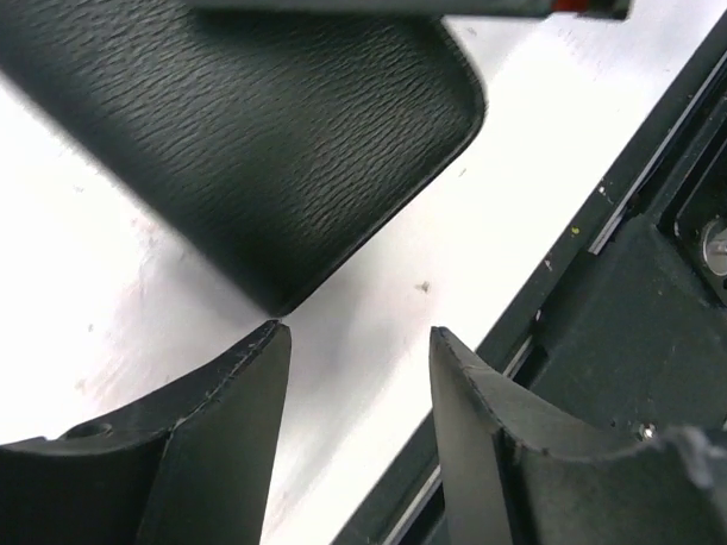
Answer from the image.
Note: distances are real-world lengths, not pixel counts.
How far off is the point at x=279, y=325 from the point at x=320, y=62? It comes to 7.8 centimeters.
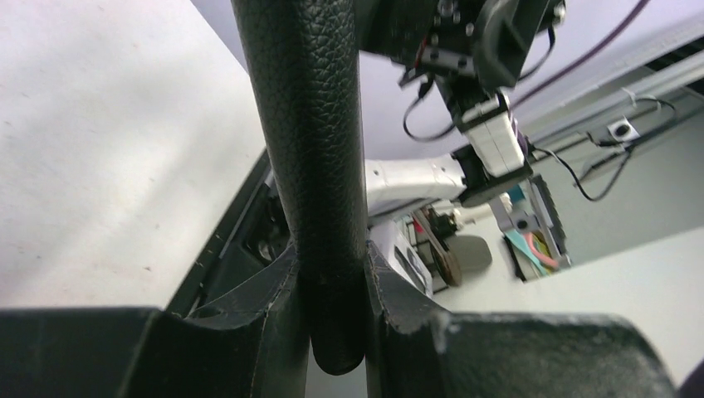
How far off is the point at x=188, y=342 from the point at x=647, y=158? It comes to 377.6 centimeters.
